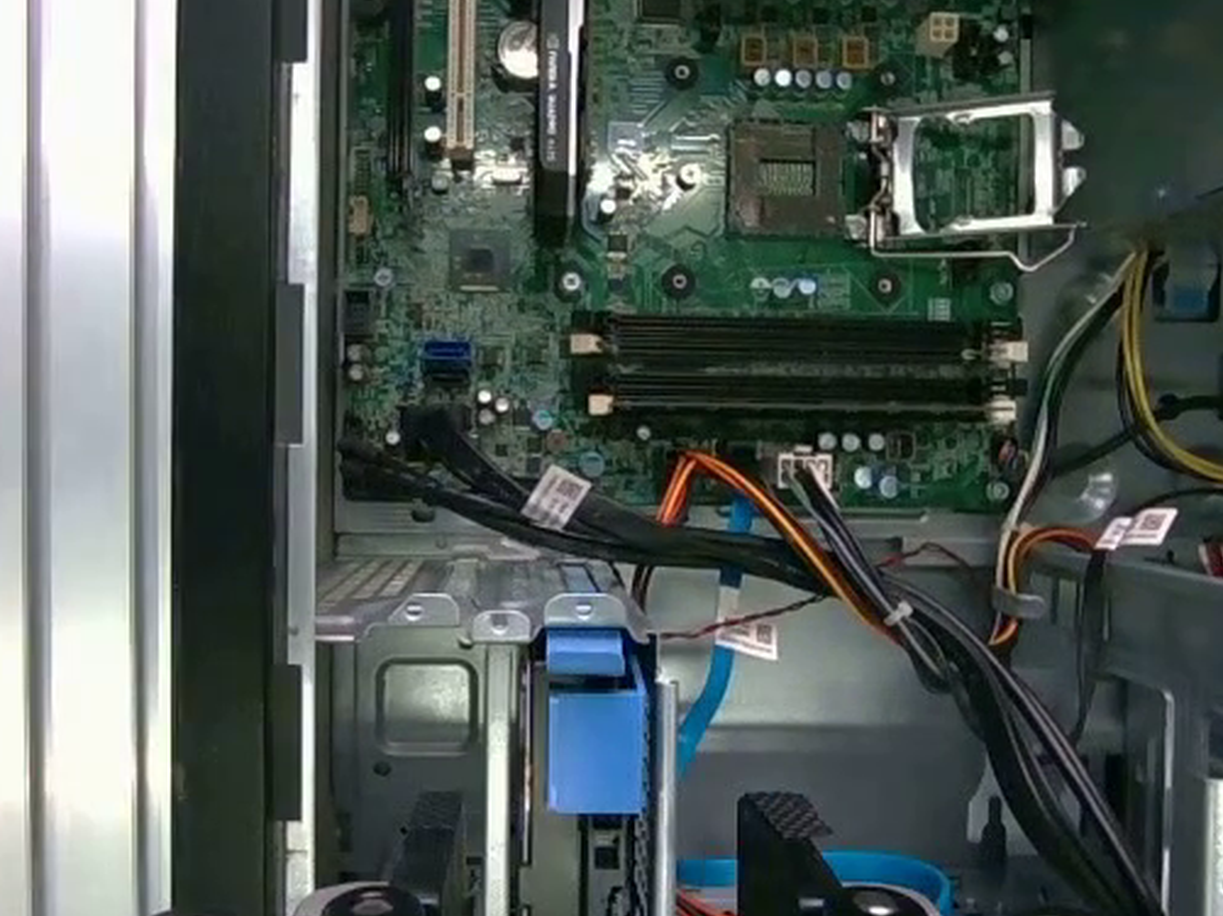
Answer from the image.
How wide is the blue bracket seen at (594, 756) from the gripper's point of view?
0.9 inches.
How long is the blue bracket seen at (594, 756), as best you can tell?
1.6 inches.
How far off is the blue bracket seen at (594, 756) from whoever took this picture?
8.2 inches.
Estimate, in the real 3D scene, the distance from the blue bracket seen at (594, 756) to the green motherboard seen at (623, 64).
9.8 inches.
